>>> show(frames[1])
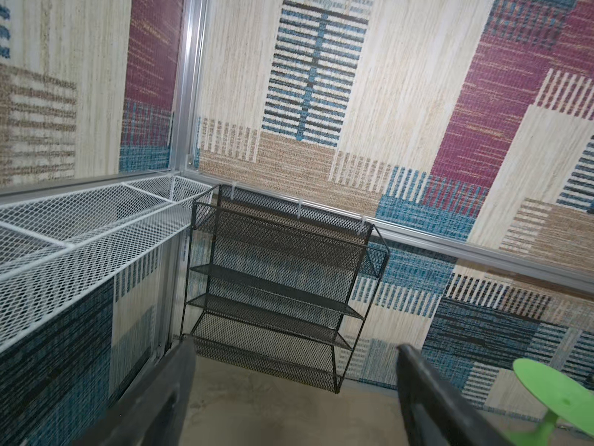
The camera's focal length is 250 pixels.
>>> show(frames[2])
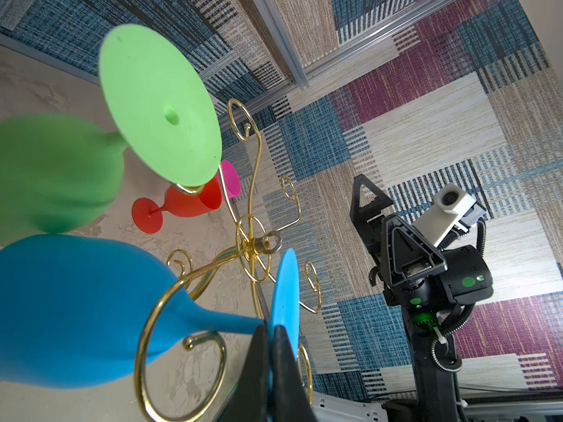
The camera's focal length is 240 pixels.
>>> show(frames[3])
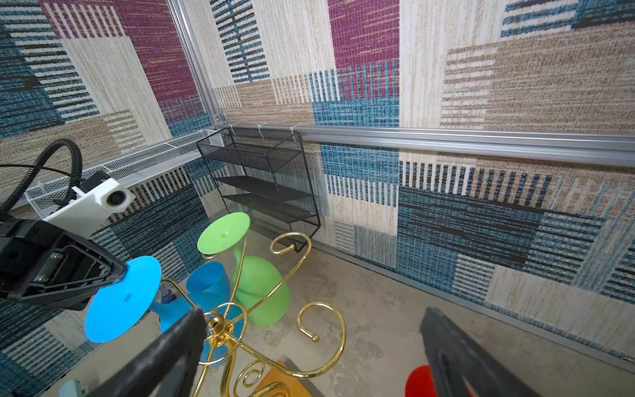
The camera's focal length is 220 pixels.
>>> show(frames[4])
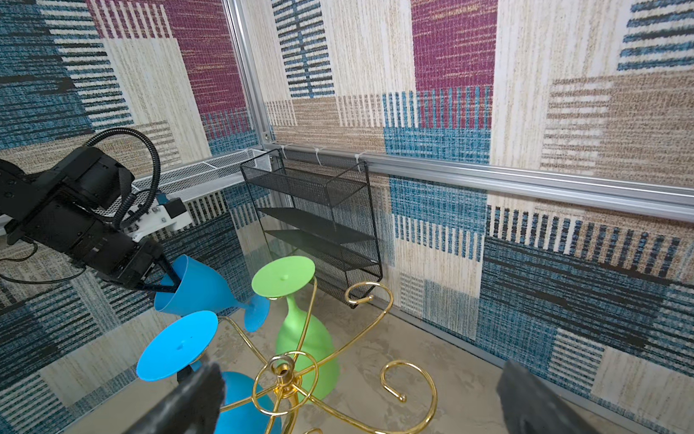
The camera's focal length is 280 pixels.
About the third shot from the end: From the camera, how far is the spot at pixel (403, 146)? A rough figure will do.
about 71 cm
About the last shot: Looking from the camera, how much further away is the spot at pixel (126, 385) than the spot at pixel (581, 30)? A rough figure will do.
about 40 cm
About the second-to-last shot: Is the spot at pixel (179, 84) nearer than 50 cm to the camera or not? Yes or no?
no
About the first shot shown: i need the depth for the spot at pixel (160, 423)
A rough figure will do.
about 8 cm
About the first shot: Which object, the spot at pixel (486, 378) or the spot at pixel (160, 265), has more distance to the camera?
the spot at pixel (486, 378)
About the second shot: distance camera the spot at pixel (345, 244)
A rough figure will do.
about 78 cm
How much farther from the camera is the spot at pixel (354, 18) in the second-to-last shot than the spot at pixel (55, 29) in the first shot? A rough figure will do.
18 cm
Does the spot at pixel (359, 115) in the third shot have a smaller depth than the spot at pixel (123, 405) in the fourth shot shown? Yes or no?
yes
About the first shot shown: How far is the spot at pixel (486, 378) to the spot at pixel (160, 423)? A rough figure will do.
about 85 cm
